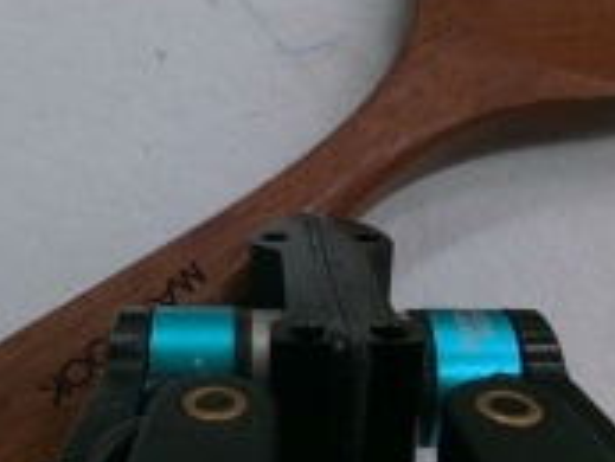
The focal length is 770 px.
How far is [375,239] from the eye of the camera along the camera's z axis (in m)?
0.095

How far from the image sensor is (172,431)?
6.4 centimetres

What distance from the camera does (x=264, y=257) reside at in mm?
91

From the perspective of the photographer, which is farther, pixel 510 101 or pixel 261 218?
pixel 510 101

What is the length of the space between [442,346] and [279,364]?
0.017 metres

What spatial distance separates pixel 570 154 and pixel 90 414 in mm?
101

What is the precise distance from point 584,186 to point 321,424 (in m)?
0.083

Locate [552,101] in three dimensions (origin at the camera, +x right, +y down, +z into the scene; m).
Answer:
(0.039, -0.021, 0.127)

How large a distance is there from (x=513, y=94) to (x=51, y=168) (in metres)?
0.074

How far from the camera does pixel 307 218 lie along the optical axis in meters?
0.098

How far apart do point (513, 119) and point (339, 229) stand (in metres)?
0.047

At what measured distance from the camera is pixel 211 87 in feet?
0.450

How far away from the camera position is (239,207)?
0.104 metres

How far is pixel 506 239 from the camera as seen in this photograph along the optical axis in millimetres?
129

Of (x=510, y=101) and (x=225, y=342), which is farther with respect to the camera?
(x=510, y=101)

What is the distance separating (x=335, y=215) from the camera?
0.106 metres

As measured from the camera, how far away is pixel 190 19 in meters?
0.146

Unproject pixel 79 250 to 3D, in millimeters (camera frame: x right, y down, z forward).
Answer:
(-35, 3, 115)

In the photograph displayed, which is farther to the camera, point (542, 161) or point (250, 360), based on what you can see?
point (542, 161)

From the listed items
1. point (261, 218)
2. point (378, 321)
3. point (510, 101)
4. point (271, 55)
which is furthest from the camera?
point (271, 55)

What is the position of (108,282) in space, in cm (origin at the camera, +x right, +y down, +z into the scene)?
(-2.7, 0.7, 10.3)

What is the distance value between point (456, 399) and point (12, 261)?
72 mm

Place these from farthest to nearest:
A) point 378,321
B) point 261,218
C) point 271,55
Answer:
point 271,55 → point 261,218 → point 378,321
